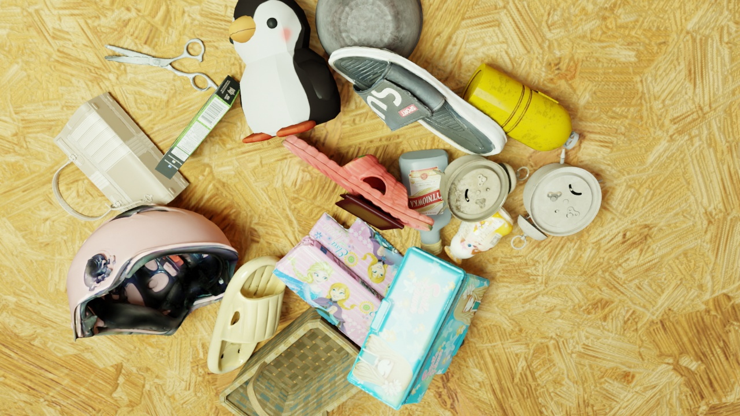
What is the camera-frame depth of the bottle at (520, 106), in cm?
72.5
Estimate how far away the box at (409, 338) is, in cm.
79.8
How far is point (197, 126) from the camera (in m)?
0.73
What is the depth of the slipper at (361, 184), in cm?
75.3
